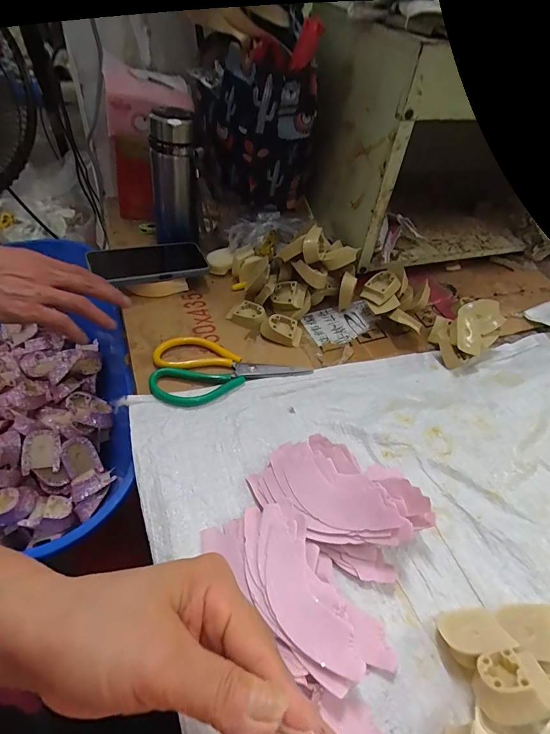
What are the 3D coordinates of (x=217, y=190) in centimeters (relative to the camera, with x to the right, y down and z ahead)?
(-9.5, -29.5, 64.0)

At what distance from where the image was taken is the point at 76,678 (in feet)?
0.477

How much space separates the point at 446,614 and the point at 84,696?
0.290 meters

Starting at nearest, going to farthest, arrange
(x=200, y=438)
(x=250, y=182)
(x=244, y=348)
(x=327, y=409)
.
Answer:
(x=200, y=438) → (x=327, y=409) → (x=244, y=348) → (x=250, y=182)

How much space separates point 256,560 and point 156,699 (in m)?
0.182

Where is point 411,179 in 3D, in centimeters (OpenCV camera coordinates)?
(27.3, -37.5, 76.4)

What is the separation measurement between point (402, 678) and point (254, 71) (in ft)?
2.069

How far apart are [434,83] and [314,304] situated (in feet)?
0.949

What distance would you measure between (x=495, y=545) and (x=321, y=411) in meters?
0.214

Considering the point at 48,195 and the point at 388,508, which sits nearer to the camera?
the point at 388,508

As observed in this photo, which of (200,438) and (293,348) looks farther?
(293,348)

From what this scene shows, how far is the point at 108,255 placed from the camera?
569mm

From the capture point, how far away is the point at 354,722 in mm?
272

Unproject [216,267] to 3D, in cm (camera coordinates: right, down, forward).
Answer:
(-9.2, -15.6, 60.3)

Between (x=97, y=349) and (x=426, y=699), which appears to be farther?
(x=97, y=349)

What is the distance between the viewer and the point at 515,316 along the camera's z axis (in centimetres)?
60.9

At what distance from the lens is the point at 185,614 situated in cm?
17.0

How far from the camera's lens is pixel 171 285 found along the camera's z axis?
55.4cm

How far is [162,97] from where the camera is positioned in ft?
1.878

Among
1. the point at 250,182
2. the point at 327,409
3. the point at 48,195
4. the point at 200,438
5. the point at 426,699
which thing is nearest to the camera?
the point at 426,699

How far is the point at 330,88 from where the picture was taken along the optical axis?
0.513 m

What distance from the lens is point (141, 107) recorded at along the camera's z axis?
1.839 feet

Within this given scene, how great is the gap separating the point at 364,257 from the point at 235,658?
1.722 feet
